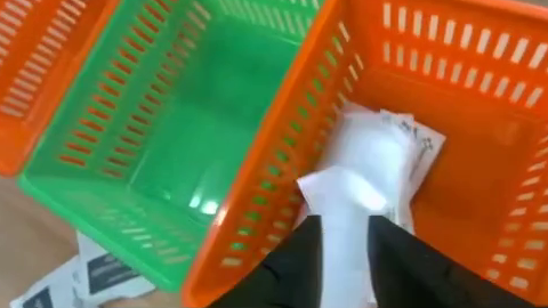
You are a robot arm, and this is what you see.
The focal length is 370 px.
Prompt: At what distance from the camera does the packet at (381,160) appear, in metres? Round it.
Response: 0.16 metres

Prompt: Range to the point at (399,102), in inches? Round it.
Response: 7 inches

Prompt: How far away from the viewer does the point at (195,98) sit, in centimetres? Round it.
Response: 24 centimetres

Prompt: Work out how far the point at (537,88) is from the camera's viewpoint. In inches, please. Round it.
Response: 6 inches

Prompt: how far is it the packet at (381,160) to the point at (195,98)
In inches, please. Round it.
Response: 5 inches

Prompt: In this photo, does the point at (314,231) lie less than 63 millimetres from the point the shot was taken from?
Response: no

